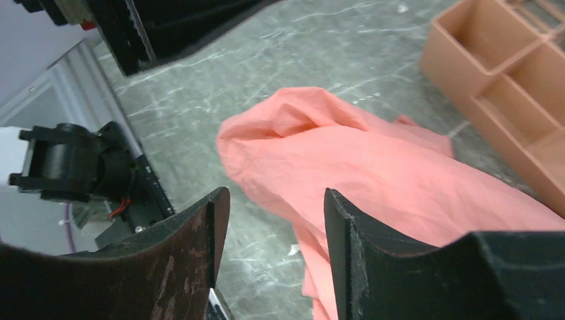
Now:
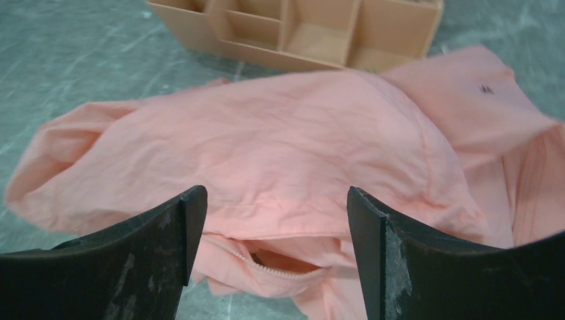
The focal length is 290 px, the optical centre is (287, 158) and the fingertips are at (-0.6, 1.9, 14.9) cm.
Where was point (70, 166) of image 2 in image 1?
[278, 138]
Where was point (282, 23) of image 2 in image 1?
[560, 130]
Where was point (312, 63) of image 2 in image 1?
[552, 186]
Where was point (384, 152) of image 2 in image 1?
out of view
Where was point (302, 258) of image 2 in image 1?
out of view
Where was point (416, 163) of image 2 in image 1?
out of view
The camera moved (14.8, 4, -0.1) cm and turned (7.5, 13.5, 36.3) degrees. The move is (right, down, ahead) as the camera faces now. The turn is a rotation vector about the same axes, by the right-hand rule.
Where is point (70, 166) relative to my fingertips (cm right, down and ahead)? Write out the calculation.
Match in image 1: (278, 138)
Lens distortion: small
Corrected for the turn = (278, 138) rotated by (-7.5, -13.5, -36.3) degrees = (214, 205)
Disparity in x = 214 - 70 = 144 px
Pixels from centre = 214 - 287 = -73 px
Depth = (focal length * move right - pixels from centre * move ahead) / disparity = (290 * 14.8 - (-73) * (-0.1)) / 144 = (4292 - 7.3) / 144 = 4284.7 / 144 = 29.8 cm
Right of the camera ≈ -22.6 cm
Down from the camera ≈ 0.8 cm
Offset = (right, down, depth) - fingertips = (-22.6, 0.8, 29.8) - (-0.6, 1.9, 14.9) = (-22.0, -1.1, 14.9) cm
Is that point where the fingertips would close? no
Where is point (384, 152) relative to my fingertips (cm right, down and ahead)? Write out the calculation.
Match in image 1: out of view, so can't triangulate
Estimated depth ≈ 21.5 cm
Right of the camera = (x - centre x) * depth / focal length = (384 - 287) * 21.5 / 290 = 7.2 cm
Down from the camera = (y - centre y) * depth / focal length = (152 - 158) * 21.5 / 290 = -0.4 cm
Offset = (right, down, depth) - fingertips = (7.2, -0.4, 21.5) - (-0.6, 1.9, 14.9) = (7.8, -2.3, 6.6) cm
Is that point where the fingertips would close? no
